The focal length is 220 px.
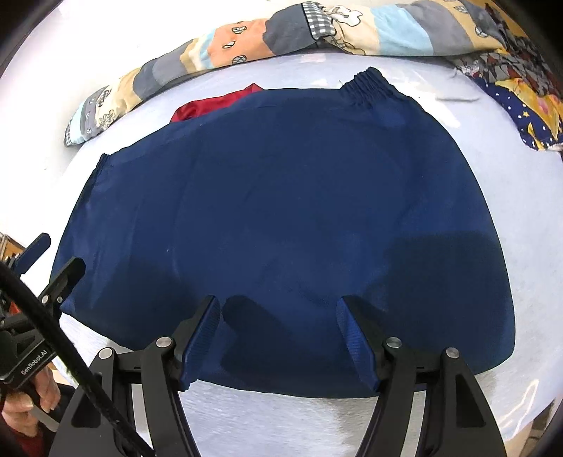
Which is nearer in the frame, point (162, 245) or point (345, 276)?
point (345, 276)

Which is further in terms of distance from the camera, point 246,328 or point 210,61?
point 210,61

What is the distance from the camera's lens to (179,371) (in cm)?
6.1

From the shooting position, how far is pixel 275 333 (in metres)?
0.118

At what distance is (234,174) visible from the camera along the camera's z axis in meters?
0.182

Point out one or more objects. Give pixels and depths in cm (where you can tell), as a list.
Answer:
- large navy blue garment (264,193): 16.5 cm
- rolled patchwork quilt (246,39)
- red cloth (211,104): 29.2 cm
- pale blue bed sheet (510,158)

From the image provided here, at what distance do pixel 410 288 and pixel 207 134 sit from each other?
0.836ft

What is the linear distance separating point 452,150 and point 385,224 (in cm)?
10.4

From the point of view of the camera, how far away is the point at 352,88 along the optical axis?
8.32 inches

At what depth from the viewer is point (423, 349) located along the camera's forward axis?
9.3 centimetres

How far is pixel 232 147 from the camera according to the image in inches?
7.86

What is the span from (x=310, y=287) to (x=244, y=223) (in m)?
0.067

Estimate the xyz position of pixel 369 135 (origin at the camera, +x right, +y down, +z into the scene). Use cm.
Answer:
(8.5, -9.8, 17.1)

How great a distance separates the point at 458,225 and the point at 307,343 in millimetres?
129

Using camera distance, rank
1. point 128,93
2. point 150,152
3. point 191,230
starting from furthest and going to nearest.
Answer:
point 128,93 → point 150,152 → point 191,230

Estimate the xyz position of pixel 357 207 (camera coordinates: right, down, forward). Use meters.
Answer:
(0.055, -0.024, 0.142)

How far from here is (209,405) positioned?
112 millimetres

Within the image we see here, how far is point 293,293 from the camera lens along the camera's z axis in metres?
0.126
